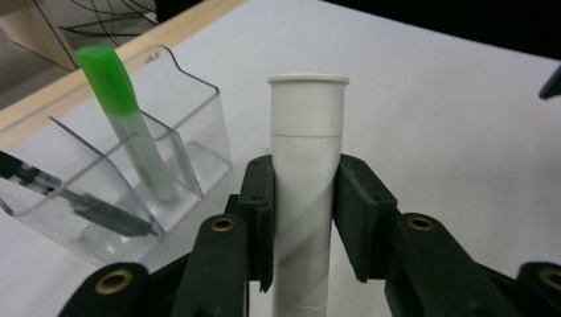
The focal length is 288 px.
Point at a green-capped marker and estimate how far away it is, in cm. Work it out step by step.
Pixel: (114, 99)
Endpoints: (92, 46), (170, 202)
Apparent span = √((170 - 92)² + (202 - 46)²) = 174 px
True span ≈ 10.9 cm
Distance = focal length × true span / apparent span = 288 × 10.9 / 174 = 18.0 cm
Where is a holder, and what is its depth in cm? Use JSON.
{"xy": [200, 111], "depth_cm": 18.8}
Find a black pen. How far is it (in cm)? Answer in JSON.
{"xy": [85, 204], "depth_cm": 14.8}
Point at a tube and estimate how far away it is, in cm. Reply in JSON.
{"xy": [307, 132], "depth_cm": 8.0}
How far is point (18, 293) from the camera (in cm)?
19.7
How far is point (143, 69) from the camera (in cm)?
20.5
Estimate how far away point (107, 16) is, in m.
1.85
